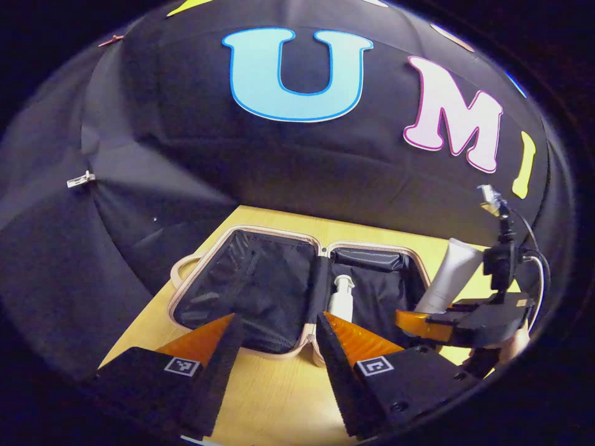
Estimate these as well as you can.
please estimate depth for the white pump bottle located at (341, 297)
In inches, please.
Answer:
13.2 in
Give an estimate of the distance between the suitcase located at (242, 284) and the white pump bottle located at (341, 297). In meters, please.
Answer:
0.180 m
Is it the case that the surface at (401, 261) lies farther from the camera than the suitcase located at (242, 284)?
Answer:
yep
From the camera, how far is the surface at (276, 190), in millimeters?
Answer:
558 mm
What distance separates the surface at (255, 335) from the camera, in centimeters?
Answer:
24.1 cm
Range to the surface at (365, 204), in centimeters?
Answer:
53.8 cm
